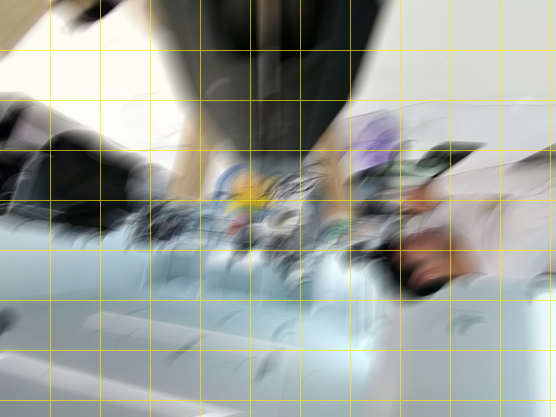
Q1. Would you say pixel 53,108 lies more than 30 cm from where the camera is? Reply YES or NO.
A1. YES

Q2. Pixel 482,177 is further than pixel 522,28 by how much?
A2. 38 cm farther.

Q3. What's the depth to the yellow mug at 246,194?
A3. Maybe 58 cm.

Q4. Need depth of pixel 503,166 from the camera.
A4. That's 65 cm.

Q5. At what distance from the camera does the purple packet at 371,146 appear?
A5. The purple packet at 371,146 sits about 51 cm away.

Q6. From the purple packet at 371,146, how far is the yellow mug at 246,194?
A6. ~27 cm

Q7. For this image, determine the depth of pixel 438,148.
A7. I'd say 60 cm.

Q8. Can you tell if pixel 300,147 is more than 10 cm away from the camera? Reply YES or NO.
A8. NO

